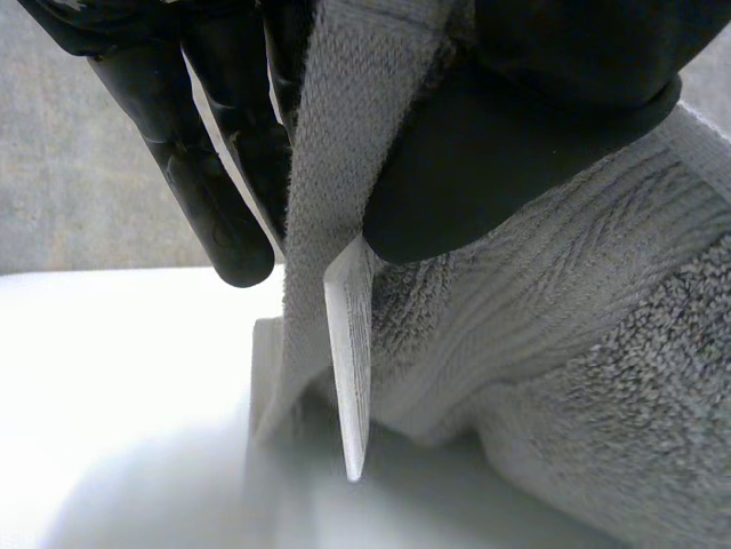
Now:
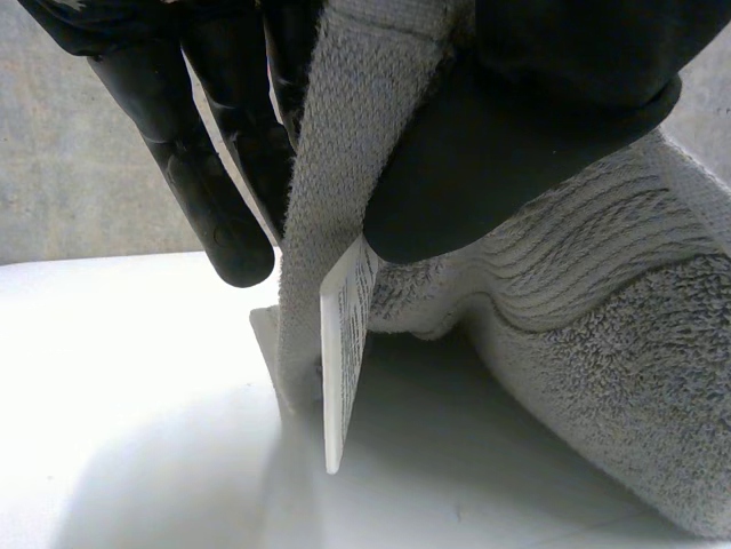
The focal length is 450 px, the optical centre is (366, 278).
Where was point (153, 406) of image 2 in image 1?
[145, 450]
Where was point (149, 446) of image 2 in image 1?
[134, 504]
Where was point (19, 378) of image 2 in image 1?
out of view
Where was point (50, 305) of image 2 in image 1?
[47, 322]
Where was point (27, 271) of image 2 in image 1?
[29, 282]
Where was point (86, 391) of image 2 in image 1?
[71, 428]
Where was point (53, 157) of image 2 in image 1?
[62, 163]
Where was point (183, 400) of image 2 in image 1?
[180, 444]
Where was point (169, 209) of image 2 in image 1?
[181, 222]
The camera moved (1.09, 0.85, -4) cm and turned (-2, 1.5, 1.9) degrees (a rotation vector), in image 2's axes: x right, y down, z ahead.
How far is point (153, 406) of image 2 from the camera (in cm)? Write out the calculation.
In image 1: (145, 450)
Lens distortion: small
Corrected for the turn = (145, 450) rotated by (2, -1.5, -1.9) degrees = (139, 442)
Parallax in y = 442 − 406 = 36 px
Pixels from centre = 442 − 278 = 164 px
Depth = (focal length × move down − pixels from centre × move ahead) ÷ parallax = (450 × 0.85 − 164 × (-4)) ÷ 36 = (382.5 − (-656)) ÷ 36 = 1038.5 ÷ 36 = 28.8 cm
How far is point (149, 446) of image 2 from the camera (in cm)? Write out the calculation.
In image 1: (134, 504)
Lens distortion: small
Corrected for the turn = (134, 504) rotated by (2, -1.5, -1.9) degrees = (130, 495)
Parallax in y = 495 − 446 = 49 px
Pixels from centre = 495 − 278 = 217 px
Depth = (focal length × move down − pixels from centre × move ahead) ÷ parallax = (450 × 0.85 − 217 × (-4)) ÷ 49 = (382.5 − (-868)) ÷ 49 = 1250.5 ÷ 49 = 25.5 cm
